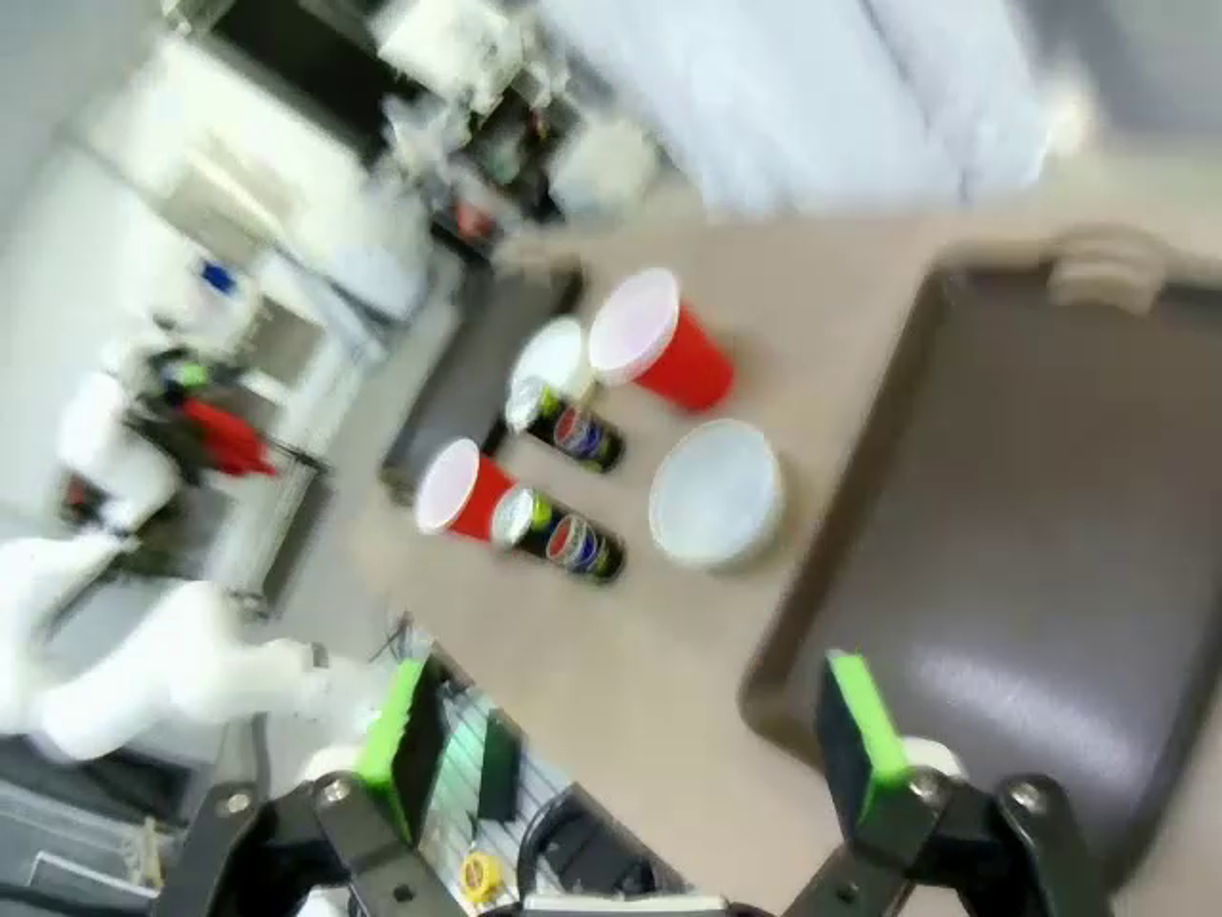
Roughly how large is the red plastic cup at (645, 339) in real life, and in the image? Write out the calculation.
True size: about 12.7 cm
Edges: (614, 291), (691, 410)
Size in pixels = sqrt((691 - 614)^2 + (410 - 291)^2) = 142 px
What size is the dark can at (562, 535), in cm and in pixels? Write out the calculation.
True size: about 12.0 cm
Edges: (497, 509), (623, 559)
Size in pixels = sqrt((623 - 497)^2 + (559 - 509)^2) = 136 px
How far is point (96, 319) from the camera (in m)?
3.295
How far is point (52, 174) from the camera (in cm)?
289.6
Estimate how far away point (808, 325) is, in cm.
57.8
